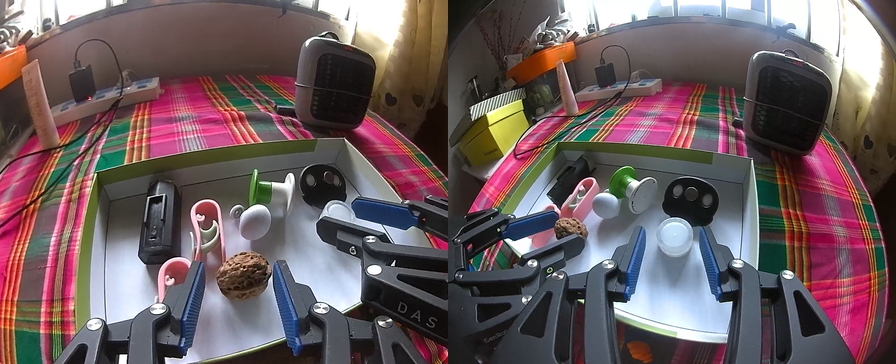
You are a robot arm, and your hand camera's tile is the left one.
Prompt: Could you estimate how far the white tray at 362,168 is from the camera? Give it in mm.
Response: 180 mm

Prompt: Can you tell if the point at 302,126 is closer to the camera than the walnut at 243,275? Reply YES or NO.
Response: NO

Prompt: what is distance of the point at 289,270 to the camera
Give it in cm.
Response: 9.9 cm

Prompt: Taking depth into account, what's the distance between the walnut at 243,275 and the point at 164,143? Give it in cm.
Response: 18.6 cm

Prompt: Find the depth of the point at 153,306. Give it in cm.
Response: 7.4 cm

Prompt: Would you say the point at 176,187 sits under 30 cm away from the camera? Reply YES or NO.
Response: YES

